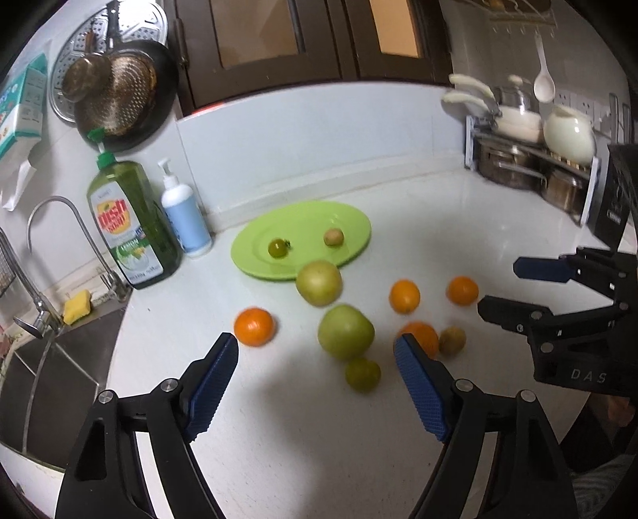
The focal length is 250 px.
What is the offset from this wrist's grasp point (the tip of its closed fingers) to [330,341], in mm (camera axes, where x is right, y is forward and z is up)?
(12, 65, -24)

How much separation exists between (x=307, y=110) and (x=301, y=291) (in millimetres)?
378

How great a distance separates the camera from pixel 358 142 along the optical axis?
19.28 inches

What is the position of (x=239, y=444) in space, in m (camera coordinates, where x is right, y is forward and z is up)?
(-0.064, 0.161, -0.146)

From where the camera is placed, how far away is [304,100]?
1.319 ft

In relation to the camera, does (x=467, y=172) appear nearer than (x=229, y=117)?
No

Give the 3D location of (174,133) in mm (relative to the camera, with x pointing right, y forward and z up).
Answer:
(-266, 351, 259)

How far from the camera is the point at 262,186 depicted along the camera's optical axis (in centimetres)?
47.8

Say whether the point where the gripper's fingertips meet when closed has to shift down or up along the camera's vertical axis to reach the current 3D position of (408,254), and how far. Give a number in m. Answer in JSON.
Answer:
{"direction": "up", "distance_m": 0.059}

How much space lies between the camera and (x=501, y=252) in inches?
11.54

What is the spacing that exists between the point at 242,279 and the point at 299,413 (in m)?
0.21

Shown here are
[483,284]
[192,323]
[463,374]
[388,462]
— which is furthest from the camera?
[192,323]

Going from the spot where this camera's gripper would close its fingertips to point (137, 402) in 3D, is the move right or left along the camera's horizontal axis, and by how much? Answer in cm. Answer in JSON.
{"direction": "left", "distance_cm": 6.4}

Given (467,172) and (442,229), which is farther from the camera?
(467,172)

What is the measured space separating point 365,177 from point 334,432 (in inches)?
20.07

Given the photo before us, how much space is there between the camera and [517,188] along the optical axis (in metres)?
0.46

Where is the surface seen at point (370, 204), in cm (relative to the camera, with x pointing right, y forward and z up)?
(10.9, 46.9, 13.3)

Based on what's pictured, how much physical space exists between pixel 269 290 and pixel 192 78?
1.550ft

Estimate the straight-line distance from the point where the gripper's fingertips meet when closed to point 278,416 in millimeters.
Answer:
107

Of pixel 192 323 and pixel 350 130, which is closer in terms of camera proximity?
pixel 192 323

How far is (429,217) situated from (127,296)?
1.949ft

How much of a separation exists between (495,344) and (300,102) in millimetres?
505

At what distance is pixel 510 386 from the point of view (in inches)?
5.96

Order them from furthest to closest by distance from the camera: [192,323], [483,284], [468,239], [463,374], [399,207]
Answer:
[399,207] → [468,239] → [192,323] → [483,284] → [463,374]

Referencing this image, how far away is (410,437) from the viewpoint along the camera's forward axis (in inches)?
5.80

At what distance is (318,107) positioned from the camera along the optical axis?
0.42m

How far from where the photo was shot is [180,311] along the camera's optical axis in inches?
12.02
